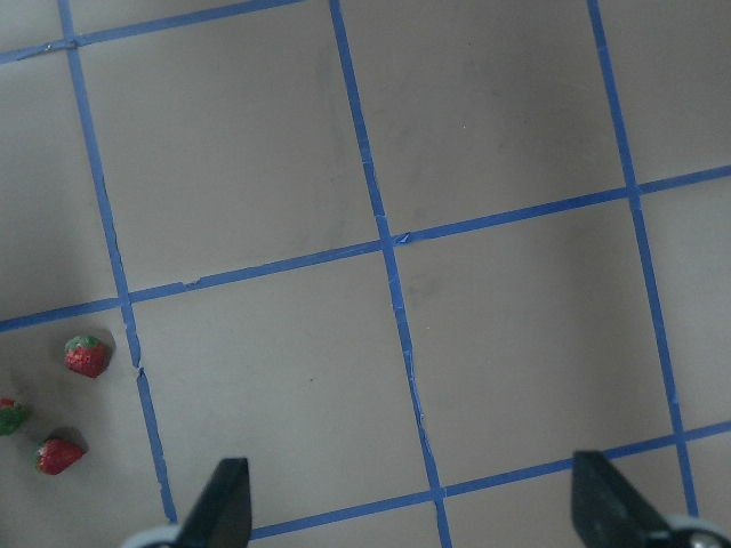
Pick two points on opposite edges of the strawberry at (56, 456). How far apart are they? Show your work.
True span ≈ 2.9 cm
Edges: (43, 443), (67, 467)
Apparent span = √((67 − 43)² + (467 − 443)²) = 34 px
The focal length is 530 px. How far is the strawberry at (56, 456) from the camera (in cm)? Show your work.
Distance = focal length × true span ÷ apparent span = 530 × 2.9 ÷ 34 = 45.2 cm
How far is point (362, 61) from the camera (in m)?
0.481
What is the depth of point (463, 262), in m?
0.490
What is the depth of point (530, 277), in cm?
49.2
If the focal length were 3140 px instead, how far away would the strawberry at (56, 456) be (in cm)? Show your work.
Distance = focal length × true span ÷ apparent span = 3140 × 2.9 ÷ 34 = 267.8 cm
